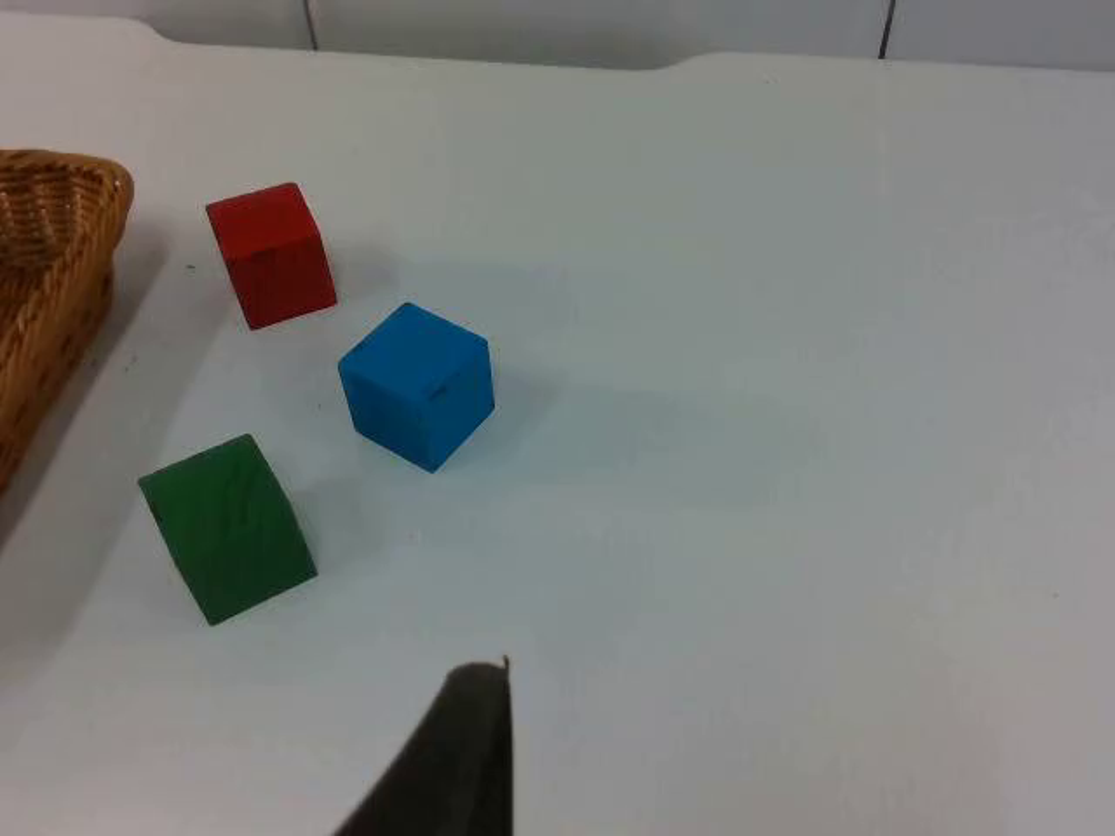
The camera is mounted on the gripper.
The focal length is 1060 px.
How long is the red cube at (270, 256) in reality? 6.8 centimetres
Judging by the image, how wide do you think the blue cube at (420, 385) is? 7.4 centimetres
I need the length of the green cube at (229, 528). 6.9 centimetres
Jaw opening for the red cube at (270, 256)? 4.8 centimetres
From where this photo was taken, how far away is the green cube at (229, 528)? 42.4 centimetres
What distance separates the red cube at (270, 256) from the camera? 54.1 centimetres
